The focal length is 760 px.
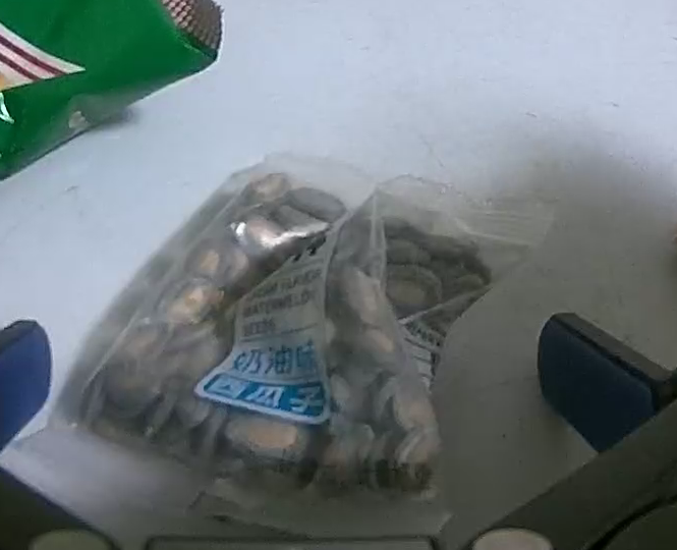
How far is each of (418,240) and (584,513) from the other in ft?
0.295

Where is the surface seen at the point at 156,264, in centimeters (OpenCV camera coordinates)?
(-4.4, -0.2, 17.9)

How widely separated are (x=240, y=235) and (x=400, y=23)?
126mm

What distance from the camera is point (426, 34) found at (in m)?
0.247

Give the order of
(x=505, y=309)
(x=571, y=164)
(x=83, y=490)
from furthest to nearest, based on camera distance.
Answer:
(x=571, y=164)
(x=505, y=309)
(x=83, y=490)

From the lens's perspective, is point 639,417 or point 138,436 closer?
point 639,417

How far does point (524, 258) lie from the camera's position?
0.598ft

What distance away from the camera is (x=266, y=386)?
133 millimetres

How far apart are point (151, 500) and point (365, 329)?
5.3cm

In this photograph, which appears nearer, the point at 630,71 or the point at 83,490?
the point at 83,490

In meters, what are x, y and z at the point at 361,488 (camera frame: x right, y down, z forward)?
(0.004, 0.037, 0.128)

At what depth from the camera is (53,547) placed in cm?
6.4

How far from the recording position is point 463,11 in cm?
25.8

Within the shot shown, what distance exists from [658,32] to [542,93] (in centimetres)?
7.1

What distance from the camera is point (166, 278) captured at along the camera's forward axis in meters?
0.163

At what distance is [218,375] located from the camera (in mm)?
137

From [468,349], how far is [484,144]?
0.232 ft

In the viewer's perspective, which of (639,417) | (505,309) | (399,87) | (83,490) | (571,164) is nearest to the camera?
(639,417)

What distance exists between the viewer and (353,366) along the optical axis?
133 millimetres

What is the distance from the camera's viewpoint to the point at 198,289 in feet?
0.509

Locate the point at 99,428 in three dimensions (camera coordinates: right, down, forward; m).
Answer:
(-0.047, 0.032, 0.145)

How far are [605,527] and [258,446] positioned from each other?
0.242 ft
